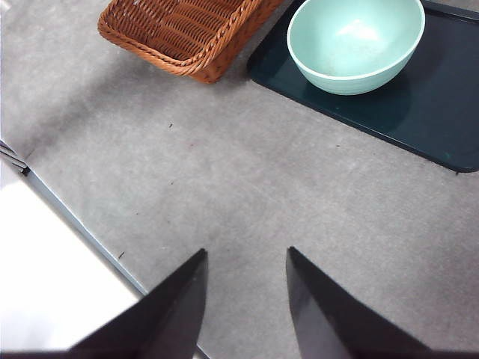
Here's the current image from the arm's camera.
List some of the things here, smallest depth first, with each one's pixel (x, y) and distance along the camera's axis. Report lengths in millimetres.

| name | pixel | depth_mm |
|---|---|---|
| black tray | [429, 111] | 315 |
| mint green bowl | [346, 47] | 365 |
| brown wicker basket | [199, 40] | 438 |

